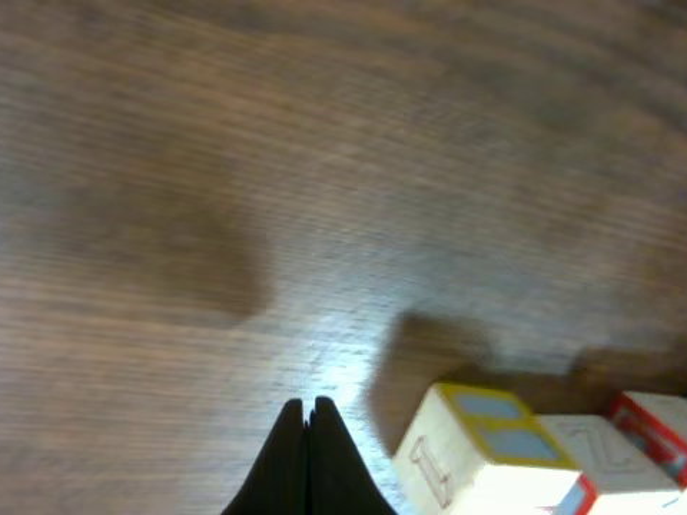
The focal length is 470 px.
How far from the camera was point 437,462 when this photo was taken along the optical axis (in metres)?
0.12

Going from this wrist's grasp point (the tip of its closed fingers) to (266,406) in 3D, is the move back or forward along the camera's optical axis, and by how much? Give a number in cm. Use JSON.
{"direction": "forward", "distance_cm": 2.2}

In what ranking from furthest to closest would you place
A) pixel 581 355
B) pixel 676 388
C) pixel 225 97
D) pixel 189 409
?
1. pixel 676 388
2. pixel 581 355
3. pixel 189 409
4. pixel 225 97

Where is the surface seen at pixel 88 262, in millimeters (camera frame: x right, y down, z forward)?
(-51, 1, 90)

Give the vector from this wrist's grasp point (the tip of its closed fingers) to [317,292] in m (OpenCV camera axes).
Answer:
(0.001, -0.026, 0.013)

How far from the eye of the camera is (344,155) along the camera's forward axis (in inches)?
3.82

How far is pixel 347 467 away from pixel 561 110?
90 millimetres

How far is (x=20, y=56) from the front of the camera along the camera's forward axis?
7.4cm

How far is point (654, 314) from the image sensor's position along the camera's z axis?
0.475 feet

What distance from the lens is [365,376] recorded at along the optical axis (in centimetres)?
12.3

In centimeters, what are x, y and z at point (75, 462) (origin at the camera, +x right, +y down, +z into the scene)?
(-6.5, 5.0, 10.8)

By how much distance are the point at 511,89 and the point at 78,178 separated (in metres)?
0.09

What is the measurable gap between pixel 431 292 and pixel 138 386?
0.07 m

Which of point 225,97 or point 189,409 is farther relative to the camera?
point 189,409

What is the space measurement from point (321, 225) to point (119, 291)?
0.04 m

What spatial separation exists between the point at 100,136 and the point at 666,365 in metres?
0.18

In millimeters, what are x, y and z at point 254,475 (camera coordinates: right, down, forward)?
(-13, 31, 64)

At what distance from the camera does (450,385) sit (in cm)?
13.2

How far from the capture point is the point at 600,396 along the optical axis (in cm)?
15.4

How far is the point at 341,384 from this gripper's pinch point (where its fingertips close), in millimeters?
27

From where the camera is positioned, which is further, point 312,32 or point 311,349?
point 311,349

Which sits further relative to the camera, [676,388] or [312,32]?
[676,388]

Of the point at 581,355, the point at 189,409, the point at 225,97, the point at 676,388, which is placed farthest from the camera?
the point at 676,388

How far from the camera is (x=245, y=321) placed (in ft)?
0.35

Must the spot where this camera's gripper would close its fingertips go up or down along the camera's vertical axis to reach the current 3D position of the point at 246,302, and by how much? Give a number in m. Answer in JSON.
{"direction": "up", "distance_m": 0.024}

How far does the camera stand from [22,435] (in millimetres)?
101
